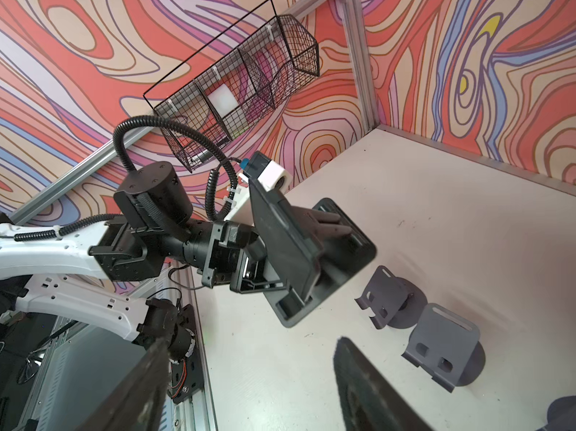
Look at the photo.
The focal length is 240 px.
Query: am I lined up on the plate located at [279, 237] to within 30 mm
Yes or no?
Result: yes
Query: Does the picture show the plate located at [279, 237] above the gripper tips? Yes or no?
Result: yes
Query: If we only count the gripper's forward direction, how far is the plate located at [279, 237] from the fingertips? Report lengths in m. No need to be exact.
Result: 0.08
